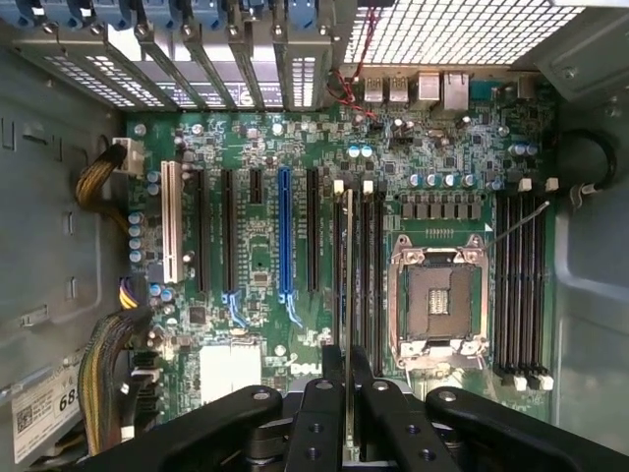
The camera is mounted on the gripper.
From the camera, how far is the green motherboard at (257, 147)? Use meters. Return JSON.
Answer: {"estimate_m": 0.284}
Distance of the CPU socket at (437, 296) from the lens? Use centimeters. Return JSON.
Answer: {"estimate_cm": 29.3}
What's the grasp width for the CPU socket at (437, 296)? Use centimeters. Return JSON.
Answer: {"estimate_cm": 7.7}
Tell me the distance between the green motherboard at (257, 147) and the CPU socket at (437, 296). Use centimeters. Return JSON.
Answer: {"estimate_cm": 17.5}
